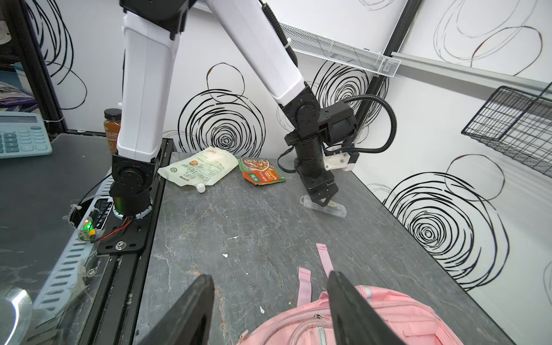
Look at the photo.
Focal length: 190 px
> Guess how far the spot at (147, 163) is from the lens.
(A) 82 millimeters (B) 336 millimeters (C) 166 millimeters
B
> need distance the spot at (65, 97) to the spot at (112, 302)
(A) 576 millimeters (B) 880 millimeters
A
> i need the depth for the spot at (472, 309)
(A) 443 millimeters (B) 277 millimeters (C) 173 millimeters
A
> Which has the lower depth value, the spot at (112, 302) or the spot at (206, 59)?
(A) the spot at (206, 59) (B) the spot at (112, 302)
B
